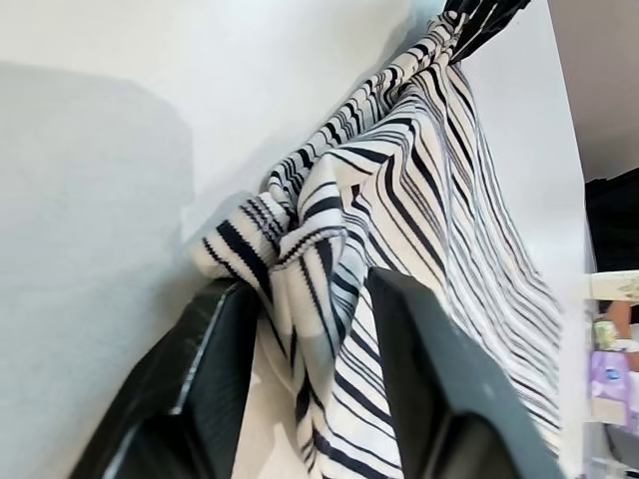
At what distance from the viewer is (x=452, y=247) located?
198mm

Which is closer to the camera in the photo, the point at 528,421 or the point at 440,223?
the point at 528,421

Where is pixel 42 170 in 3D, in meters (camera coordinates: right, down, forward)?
(-0.063, -0.020, 0.069)

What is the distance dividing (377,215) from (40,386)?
0.400 ft

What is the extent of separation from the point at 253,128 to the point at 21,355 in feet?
0.283

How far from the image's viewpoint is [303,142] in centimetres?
11.5

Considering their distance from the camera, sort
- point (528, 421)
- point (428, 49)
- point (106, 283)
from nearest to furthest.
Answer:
point (528, 421)
point (106, 283)
point (428, 49)

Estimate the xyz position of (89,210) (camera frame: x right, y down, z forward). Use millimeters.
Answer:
(-55, -11, 72)

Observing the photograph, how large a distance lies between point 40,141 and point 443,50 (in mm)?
202

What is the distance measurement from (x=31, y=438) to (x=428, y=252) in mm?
163

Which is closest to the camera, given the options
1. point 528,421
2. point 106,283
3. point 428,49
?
point 528,421

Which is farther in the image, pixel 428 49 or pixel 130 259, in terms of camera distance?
pixel 428 49

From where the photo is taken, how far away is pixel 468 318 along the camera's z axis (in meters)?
0.204

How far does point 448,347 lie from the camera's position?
0.060 metres

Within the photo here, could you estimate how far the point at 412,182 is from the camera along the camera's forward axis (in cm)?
15.2

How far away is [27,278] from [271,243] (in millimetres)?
55

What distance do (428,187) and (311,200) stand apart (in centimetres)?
9.3

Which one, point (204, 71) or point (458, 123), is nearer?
point (204, 71)

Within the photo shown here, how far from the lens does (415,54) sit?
0.163 meters

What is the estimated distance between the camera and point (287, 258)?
0.082 metres

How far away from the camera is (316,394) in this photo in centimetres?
9.1

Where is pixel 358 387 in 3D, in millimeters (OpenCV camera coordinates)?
(15, 49, 114)

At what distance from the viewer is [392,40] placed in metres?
0.170
